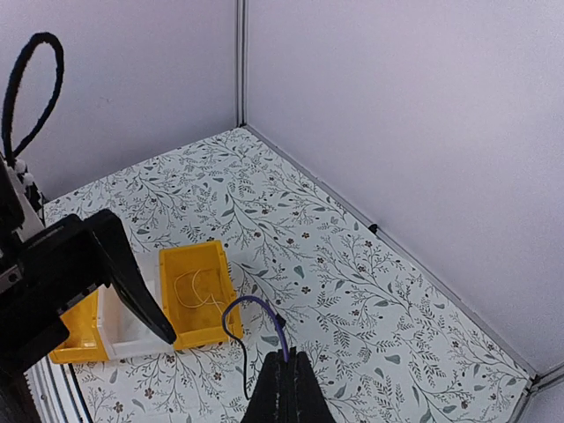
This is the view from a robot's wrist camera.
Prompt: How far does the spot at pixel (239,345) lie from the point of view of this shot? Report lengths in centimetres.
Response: 48.3cm.

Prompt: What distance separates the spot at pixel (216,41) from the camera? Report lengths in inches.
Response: 32.1in.

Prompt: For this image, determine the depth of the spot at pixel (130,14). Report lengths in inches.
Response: 23.9in.

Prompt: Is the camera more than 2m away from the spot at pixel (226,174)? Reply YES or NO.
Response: NO.

